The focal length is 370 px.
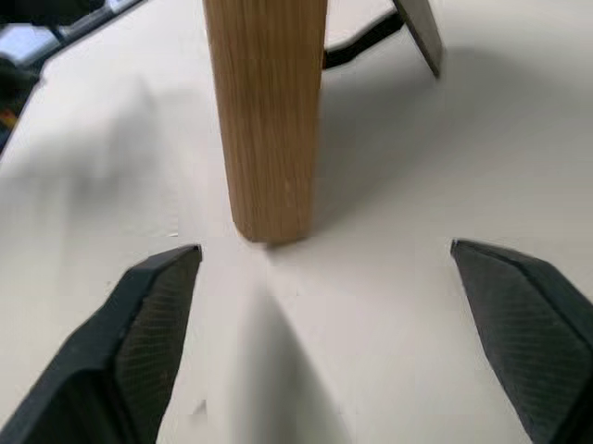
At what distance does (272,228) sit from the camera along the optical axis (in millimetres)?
143

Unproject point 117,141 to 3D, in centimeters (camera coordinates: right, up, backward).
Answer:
(-13.3, 6.1, -27.7)

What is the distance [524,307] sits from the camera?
71 millimetres

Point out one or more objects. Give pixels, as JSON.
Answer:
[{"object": "fold-out stand", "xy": [417, 32]}]

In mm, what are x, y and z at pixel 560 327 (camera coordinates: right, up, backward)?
(46, -18, -62)

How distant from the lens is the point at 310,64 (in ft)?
0.357

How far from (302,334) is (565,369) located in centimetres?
7.7

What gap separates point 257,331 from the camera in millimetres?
130

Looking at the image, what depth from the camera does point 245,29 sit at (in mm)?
100

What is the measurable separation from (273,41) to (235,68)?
0.046 feet

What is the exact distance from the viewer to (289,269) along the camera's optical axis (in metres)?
0.141

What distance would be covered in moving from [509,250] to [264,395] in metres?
0.083

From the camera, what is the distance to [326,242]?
142mm

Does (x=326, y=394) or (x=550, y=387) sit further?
(x=326, y=394)

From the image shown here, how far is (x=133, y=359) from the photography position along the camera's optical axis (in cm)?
6.1

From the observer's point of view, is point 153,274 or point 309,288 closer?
point 153,274

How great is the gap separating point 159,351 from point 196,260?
1.25 inches
